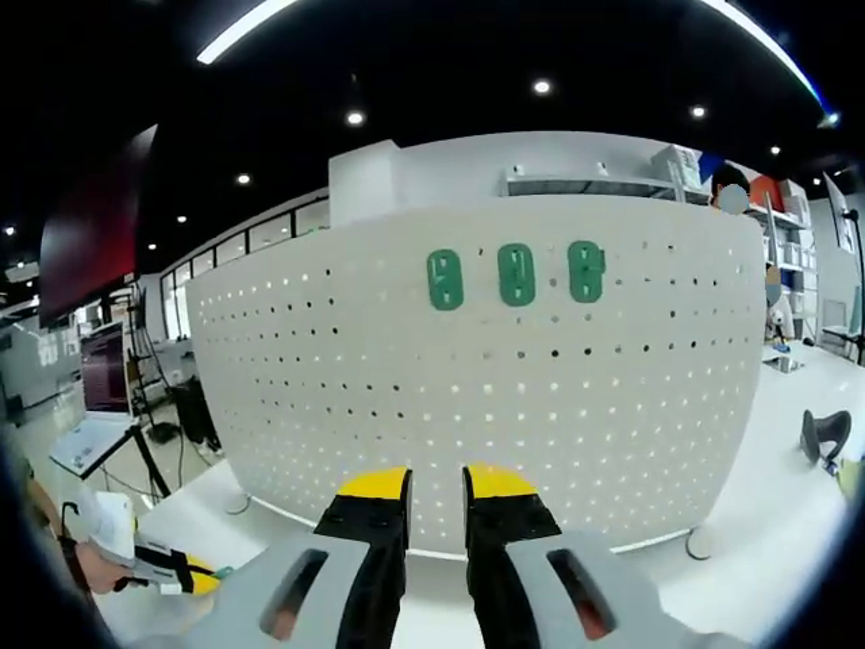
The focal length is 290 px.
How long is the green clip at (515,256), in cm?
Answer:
around 4.5 cm
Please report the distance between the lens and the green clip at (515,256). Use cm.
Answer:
Roughly 19.2 cm.
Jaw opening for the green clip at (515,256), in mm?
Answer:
I'd put it at 27 mm.
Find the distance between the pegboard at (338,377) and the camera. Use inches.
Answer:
Close to 9.8 in.
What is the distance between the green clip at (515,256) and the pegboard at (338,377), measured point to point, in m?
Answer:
I'd say 0.183 m.
